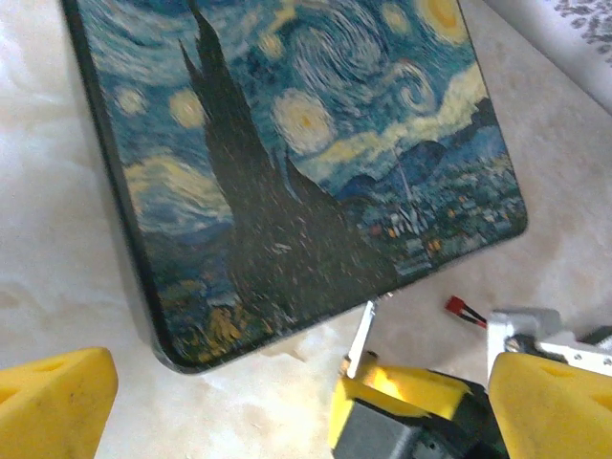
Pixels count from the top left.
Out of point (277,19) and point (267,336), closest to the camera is point (267,336).
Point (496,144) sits 9.5 inches from the camera.
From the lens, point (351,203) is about 7.2 inches away.
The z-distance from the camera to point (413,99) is 8.4 inches.
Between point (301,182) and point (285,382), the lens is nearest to point (301,182).
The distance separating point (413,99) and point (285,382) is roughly 7.5 inches.
